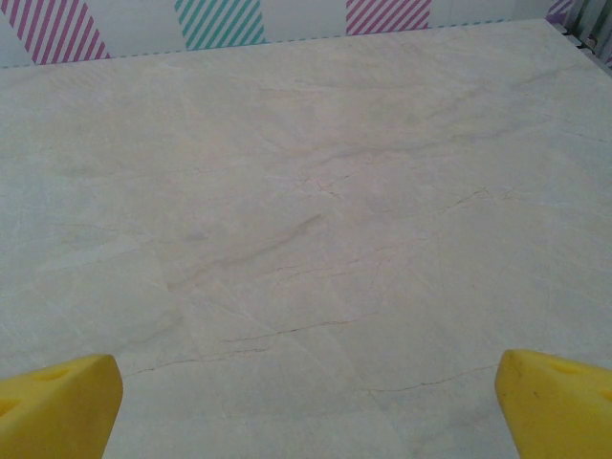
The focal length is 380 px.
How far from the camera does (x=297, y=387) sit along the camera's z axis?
6.35 inches

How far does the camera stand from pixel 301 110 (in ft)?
0.984

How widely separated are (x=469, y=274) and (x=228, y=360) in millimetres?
126

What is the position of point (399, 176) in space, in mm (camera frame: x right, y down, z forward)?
(63, -35, 242)

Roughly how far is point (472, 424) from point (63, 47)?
0.492m

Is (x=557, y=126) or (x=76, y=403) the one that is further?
(x=557, y=126)

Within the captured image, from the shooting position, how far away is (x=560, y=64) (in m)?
0.319

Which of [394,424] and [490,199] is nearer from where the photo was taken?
[394,424]

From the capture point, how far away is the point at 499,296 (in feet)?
0.597

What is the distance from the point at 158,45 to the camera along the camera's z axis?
1.322 feet

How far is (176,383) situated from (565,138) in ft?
0.936

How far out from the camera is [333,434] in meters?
0.148

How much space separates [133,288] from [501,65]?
341 mm

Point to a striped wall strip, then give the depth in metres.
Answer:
(220, 20), 0.388 metres

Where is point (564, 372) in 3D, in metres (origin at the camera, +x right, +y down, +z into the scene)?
(0.054, 0.029, 0.076)

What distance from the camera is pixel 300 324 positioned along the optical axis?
0.180 metres

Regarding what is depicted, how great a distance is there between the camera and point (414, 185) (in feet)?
0.774

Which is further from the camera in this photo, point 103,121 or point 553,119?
point 103,121
